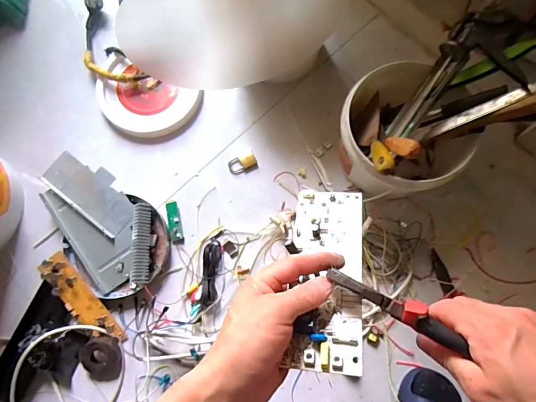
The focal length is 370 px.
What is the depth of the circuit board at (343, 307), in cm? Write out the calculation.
Edges: (327, 192), (322, 372)
True size ~ 17.7 cm
Size in the image = sqrt((327 - 322)**2 + (372 - 192)**2) = 180 px
Depth = focal length * true size / size in the image = 370 * 17.7 / 180 = 36.4 cm
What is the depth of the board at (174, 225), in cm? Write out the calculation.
Edges: (170, 201), (178, 244)
True size ~ 8.9 cm
Size in the image = sqrt((178 - 170)**2 + (244 - 201)**2) = 44 px
Depth = focal length * true size / size in the image = 370 * 8.9 / 44 = 74.8 cm
